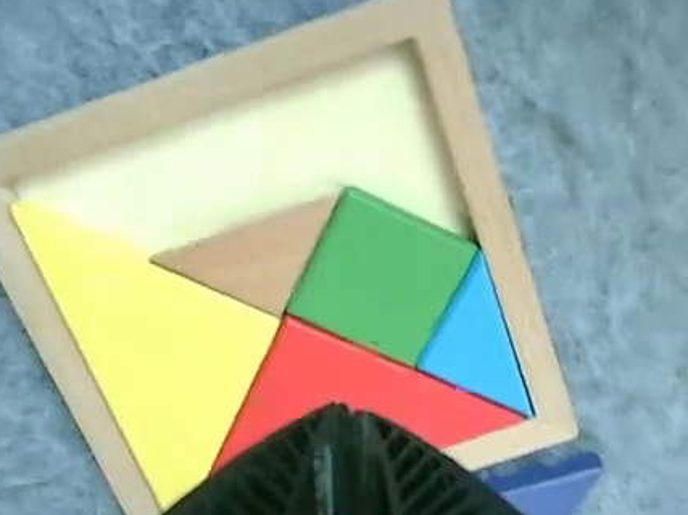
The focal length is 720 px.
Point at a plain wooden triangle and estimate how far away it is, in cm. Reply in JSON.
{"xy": [255, 261], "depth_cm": 17.7}
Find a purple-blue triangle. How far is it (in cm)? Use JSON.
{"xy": [545, 491], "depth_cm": 19.4}
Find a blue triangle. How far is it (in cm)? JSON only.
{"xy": [469, 353], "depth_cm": 18.3}
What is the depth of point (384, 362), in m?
0.182
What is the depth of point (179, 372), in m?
0.181
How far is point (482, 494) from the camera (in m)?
0.102
